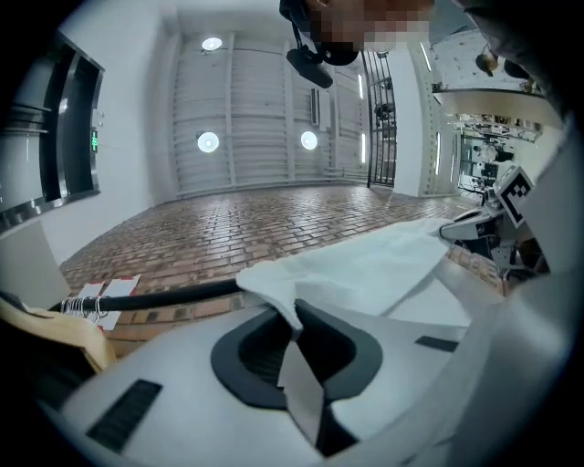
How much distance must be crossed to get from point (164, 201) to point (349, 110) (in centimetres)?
744.7

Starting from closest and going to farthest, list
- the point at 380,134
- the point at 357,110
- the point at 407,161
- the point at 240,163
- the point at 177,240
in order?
the point at 177,240 < the point at 407,161 < the point at 380,134 < the point at 240,163 < the point at 357,110

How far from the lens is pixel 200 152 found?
3.271m

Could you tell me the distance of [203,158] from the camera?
3.372 meters

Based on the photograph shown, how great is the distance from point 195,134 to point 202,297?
4.810m

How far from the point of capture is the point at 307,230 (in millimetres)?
868

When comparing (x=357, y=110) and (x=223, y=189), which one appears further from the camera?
(x=357, y=110)

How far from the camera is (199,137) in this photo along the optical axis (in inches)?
104.63

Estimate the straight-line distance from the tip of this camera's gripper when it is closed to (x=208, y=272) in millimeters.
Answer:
535

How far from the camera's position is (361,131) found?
506.2 cm

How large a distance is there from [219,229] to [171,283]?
556mm

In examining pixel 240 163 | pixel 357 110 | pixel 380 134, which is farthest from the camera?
pixel 357 110

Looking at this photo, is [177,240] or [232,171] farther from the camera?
[232,171]

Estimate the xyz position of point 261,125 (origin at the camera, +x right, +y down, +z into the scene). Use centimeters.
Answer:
(-97.0, -335.3, 375.1)

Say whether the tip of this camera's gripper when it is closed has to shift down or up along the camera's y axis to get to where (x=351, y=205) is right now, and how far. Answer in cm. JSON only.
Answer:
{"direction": "up", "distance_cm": 33.1}

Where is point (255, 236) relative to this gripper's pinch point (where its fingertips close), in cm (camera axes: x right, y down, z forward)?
(-22.0, -1.2, 69.2)

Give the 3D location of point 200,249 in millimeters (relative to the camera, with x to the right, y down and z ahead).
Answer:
(-496, 108, 665)

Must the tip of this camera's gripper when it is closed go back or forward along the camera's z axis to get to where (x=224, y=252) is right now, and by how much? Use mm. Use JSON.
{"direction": "forward", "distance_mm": 533}

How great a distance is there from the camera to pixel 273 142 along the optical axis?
4.110 meters

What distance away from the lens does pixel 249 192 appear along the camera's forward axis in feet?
9.372

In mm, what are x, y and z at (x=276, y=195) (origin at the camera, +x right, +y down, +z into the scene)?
(-267, -582, 2299)

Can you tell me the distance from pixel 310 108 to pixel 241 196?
450.8cm

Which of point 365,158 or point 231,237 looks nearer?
point 231,237

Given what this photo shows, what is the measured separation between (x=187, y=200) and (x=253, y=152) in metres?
2.473

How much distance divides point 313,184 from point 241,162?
2.360m

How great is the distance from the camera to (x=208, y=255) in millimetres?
612

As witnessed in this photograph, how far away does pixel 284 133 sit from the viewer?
4129 mm
